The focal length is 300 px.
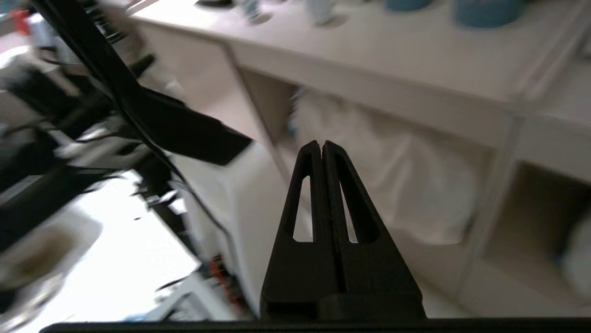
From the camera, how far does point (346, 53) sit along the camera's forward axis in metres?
0.68

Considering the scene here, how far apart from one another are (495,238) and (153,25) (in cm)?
139.0

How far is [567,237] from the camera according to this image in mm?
729

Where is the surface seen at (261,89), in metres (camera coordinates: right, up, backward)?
(-0.127, 0.281, -1.106)

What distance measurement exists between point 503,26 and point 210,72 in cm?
93.3

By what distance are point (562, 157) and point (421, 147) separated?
380 mm

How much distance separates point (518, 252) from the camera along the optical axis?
74.8 cm

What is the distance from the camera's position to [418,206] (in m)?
0.86

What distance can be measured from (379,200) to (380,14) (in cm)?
53.1

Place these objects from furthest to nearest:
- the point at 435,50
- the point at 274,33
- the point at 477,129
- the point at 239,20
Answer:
1. the point at 239,20
2. the point at 274,33
3. the point at 435,50
4. the point at 477,129

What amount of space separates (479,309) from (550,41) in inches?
31.27

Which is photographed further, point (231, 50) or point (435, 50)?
point (231, 50)

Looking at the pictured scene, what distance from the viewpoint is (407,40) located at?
0.64 m

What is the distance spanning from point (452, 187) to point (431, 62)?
37.2 cm

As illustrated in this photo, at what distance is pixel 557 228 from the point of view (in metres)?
0.75

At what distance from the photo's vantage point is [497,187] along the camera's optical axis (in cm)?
55.3

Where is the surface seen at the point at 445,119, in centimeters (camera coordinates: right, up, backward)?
(26.8, 8.3, -52.9)

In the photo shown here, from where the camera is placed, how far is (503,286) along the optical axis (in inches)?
29.46

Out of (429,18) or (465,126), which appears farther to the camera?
(429,18)

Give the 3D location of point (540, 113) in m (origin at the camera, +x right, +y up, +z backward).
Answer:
(0.338, 0.072, -0.405)

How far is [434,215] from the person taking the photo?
0.84 m

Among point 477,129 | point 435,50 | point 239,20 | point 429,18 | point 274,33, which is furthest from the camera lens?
point 239,20

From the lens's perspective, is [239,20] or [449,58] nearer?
[449,58]
